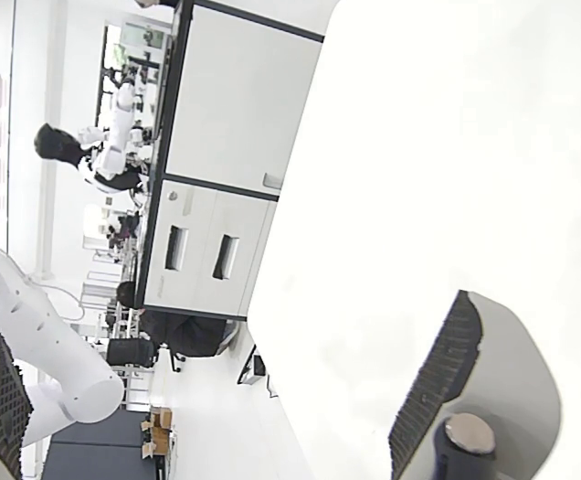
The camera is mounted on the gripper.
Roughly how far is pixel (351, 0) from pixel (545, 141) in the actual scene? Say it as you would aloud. Forty-nine centimetres
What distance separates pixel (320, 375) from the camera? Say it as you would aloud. Fifty-seven centimetres
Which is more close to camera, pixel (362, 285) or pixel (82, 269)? Pixel (362, 285)
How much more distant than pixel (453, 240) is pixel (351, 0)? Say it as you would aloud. Thirty-two centimetres
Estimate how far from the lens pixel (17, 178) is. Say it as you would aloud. Six hundred forty-six centimetres
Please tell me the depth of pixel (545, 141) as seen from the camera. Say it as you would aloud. Thirty-three centimetres
